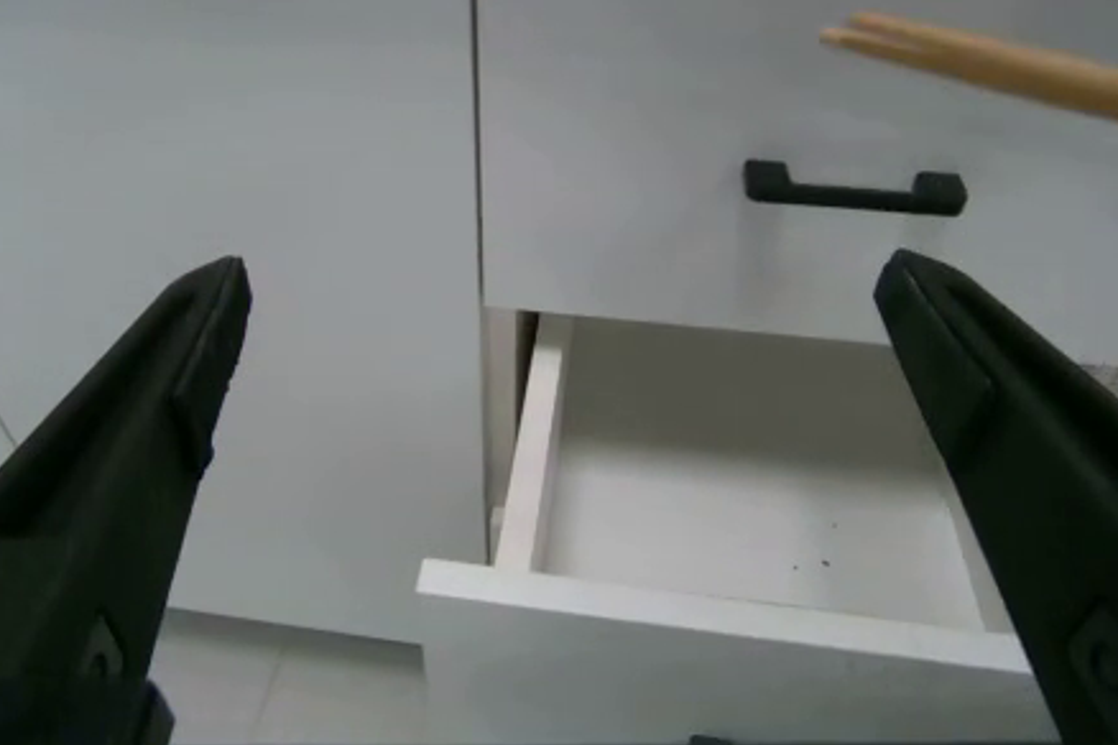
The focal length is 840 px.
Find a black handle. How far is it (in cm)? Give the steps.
Position in the image: (851, 190)
Endpoints: (742, 180), (967, 196)
Apparent size = sqrt((967 - 742)**2 + (196 - 180)**2) = 226 px
Physical size ~ 10.5 cm
Distance = focal length * physical size / apparent size = 840 * 10.5 / 226 = 39.0 cm
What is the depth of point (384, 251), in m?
0.481
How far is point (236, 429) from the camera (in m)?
0.608
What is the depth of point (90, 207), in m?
0.492
